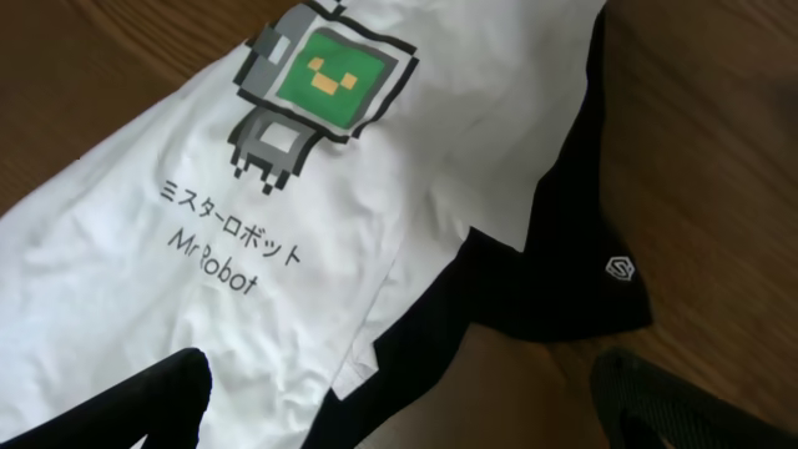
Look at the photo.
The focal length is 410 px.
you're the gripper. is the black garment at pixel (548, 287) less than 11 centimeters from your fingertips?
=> No
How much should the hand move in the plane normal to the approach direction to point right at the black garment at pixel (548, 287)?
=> Right 9.3 centimeters, down 7.7 centimeters
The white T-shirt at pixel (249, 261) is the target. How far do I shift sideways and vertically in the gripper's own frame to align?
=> Left 9.7 centimeters, down 6.2 centimeters
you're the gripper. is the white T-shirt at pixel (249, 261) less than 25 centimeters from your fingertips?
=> Yes
